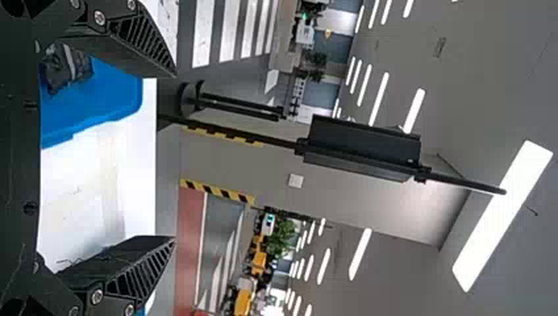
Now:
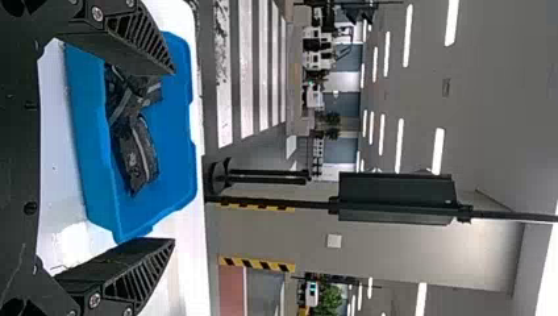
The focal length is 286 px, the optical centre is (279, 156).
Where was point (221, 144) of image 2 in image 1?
[196, 63]
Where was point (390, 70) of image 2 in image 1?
[388, 18]
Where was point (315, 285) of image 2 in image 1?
[272, 217]
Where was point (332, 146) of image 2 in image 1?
[313, 89]
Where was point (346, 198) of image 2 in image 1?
[315, 141]
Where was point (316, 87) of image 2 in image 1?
[309, 22]
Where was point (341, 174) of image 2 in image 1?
[315, 117]
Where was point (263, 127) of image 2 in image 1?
[245, 54]
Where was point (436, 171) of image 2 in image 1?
[407, 130]
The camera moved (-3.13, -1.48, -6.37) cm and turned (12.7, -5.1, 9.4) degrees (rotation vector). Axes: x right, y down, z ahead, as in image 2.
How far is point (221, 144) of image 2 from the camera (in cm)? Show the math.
Match in image 1: (196, 63)
Lens distortion: small
Without the rotation = (196, 63) rotated by (-12.7, 5.1, -9.4) degrees = (218, 142)
Disparity in x = 218 − 221 = -3 px, too small to triangulate
Depth ≈ 294.9 cm
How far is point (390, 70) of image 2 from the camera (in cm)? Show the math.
Match in image 1: (388, 18)
Lens distortion: small
Without the rotation = (388, 18) rotated by (-12.7, 5.1, -9.4) degrees = (389, 70)
Disparity in x = 389 − 390 = -1 px, too small to triangulate
Depth ≈ 766.2 cm
